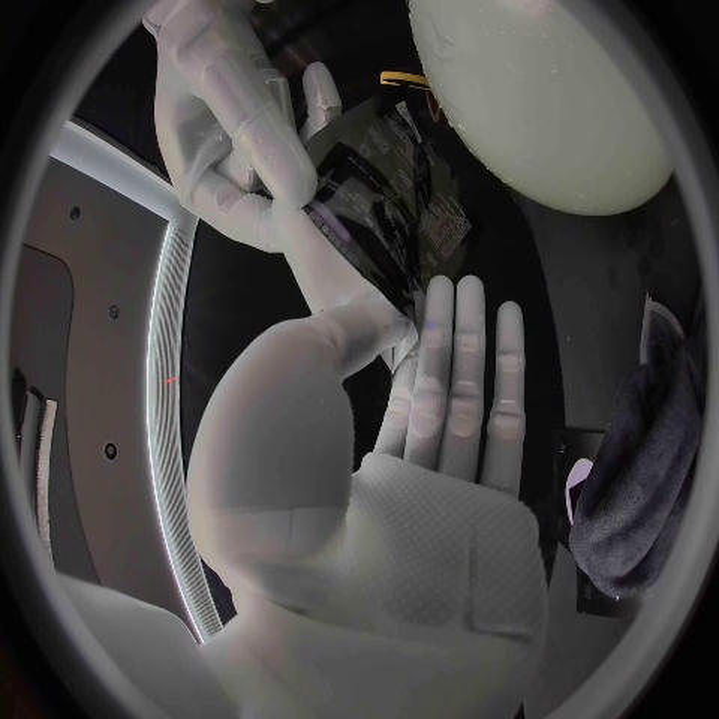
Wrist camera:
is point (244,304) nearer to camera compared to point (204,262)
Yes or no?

Yes

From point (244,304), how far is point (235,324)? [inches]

Roughly 3.2 inches.

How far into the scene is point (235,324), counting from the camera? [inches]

Depth: 30.2 inches.

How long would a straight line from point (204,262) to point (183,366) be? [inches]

Roughly 19.4 inches.

